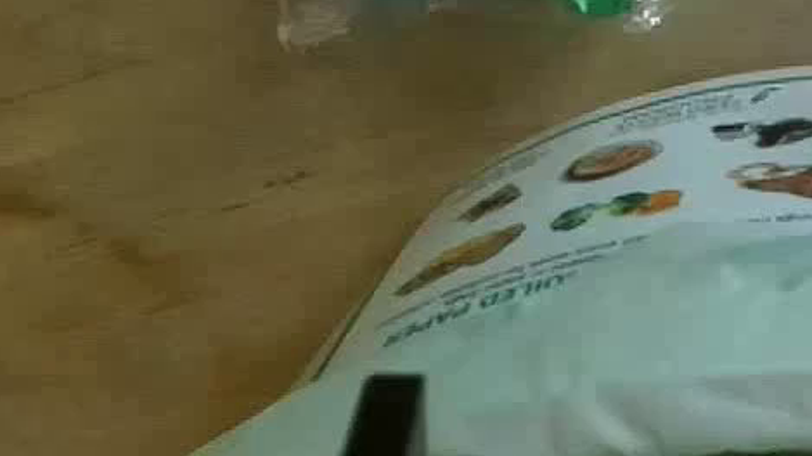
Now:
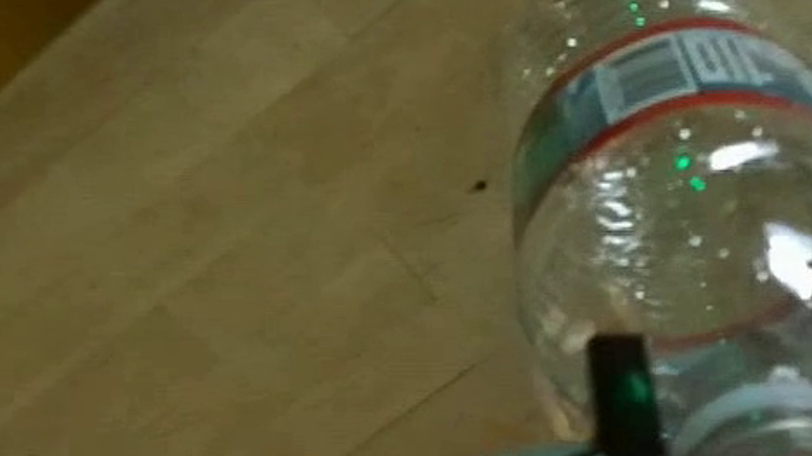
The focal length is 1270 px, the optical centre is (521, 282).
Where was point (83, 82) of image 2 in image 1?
out of view
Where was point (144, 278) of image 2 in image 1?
out of view
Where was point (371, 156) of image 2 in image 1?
out of view
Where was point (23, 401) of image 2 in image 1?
out of view
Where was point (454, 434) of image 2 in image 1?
out of view
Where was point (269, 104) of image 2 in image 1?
out of view
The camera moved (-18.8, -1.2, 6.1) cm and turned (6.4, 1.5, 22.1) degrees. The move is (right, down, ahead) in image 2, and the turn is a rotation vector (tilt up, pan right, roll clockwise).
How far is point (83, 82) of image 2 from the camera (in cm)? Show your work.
In image 1: out of view, so can't triangulate
Estimated depth ≈ 31.9 cm
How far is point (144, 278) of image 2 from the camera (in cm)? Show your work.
In image 1: out of view, so can't triangulate
Estimated depth ≈ 34.4 cm
